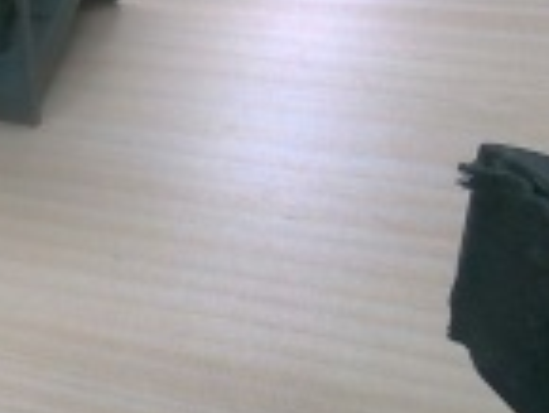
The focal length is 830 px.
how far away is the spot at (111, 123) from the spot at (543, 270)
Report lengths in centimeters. Approximately 20.0 cm.
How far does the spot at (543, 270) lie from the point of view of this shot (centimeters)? Somewhere near 9.5 cm.
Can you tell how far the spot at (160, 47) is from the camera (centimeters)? 31.4 cm.
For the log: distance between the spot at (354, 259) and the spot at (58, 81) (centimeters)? Best guess: 12.8 cm.
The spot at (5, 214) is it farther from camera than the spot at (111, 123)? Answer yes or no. No
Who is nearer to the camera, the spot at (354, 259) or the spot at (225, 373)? The spot at (225, 373) is closer to the camera.
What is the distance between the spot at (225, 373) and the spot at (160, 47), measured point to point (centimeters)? Just about 15.4 cm.
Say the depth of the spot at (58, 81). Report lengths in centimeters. Its depth is about 29.2 cm.
